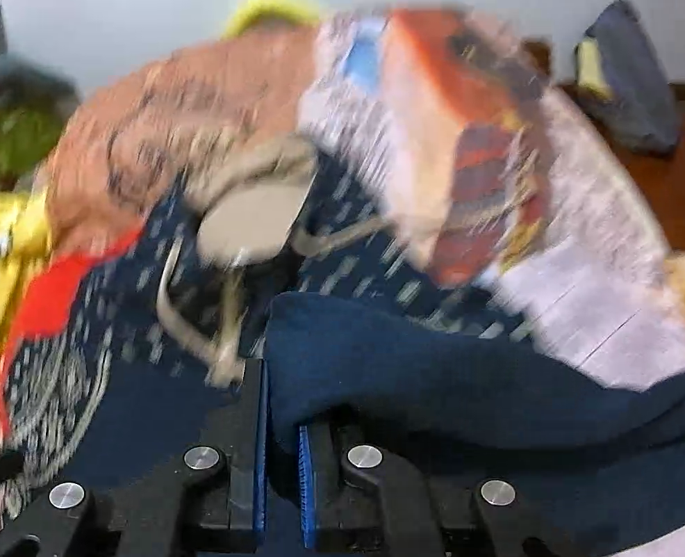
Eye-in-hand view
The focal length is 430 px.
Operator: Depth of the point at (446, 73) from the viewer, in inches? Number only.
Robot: 19.3
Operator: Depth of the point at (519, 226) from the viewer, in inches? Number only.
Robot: 13.7
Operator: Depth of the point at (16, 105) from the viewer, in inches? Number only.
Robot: 46.3
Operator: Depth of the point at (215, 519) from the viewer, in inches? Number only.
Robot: 2.5
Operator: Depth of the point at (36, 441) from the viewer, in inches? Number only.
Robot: 10.9
